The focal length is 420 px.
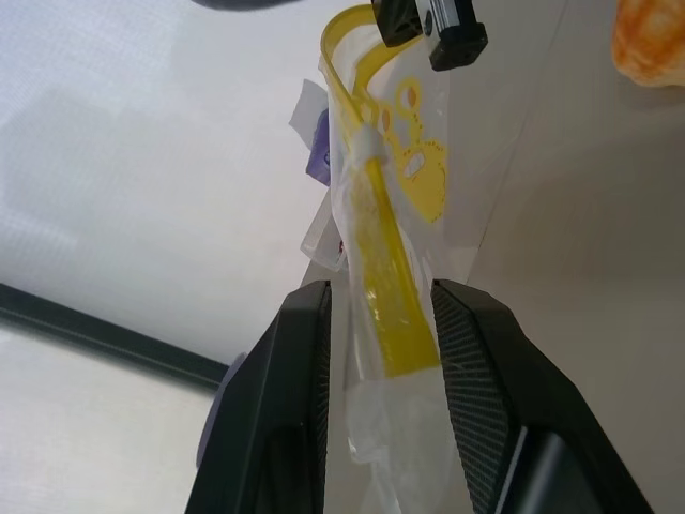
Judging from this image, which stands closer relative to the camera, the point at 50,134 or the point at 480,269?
the point at 480,269

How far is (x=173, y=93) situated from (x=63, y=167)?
23.1 cm

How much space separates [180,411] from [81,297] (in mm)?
280

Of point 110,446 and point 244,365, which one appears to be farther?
point 110,446

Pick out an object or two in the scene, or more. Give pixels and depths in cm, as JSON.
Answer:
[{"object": "orange snack", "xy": [648, 41], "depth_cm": 17.1}]

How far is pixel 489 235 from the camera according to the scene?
0.825 ft

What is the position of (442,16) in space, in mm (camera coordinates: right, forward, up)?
(28, 116, 67)

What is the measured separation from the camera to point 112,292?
78.6 cm

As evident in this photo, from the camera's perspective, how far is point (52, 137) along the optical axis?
28.13 inches

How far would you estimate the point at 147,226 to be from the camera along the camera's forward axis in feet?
2.552

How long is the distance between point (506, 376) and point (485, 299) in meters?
0.022

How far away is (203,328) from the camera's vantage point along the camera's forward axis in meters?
0.821

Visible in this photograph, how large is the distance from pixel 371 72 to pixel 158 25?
27.51 inches

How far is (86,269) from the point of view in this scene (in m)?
0.768

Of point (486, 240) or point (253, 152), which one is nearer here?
point (486, 240)

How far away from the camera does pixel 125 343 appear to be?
0.777 metres

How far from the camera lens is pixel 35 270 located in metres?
0.751

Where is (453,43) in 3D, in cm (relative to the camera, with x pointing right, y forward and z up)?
(3.1, 11.6, 6.0)
